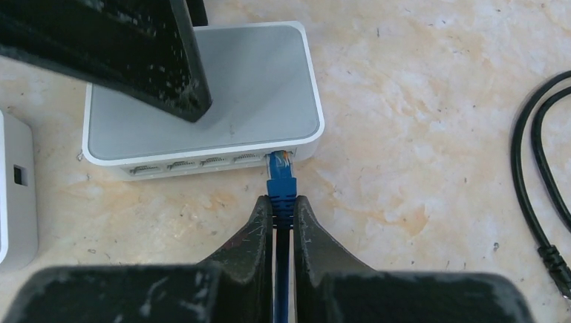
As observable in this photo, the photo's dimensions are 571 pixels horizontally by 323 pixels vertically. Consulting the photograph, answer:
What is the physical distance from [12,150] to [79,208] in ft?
0.120

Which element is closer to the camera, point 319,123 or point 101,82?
point 101,82

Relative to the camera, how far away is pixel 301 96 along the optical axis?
0.147 meters

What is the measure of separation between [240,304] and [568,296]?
0.789 feet

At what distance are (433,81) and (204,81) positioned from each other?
16.4 centimetres

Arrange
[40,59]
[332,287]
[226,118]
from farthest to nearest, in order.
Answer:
[226,118], [40,59], [332,287]

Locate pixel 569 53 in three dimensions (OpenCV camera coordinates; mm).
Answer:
(228, -87, 247)

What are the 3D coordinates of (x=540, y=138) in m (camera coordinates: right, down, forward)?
(0.177, -0.016, 0.214)

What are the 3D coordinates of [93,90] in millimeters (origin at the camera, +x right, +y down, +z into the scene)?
(-85, -32, 144)

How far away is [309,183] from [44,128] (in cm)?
13.7

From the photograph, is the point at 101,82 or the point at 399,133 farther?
the point at 399,133

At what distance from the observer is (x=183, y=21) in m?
0.096

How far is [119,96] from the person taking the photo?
14.4 cm

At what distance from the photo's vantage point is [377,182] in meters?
0.188

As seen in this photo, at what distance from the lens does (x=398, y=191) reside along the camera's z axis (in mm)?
190

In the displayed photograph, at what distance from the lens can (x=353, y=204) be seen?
0.598 ft

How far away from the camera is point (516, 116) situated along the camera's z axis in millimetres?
220

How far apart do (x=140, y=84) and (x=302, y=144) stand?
6.8 cm

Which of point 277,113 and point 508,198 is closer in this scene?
point 277,113

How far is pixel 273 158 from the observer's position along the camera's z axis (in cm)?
14.5

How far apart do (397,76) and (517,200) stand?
114 millimetres

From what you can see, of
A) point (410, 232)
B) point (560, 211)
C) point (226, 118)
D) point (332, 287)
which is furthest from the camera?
point (560, 211)

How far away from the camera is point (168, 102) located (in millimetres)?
115
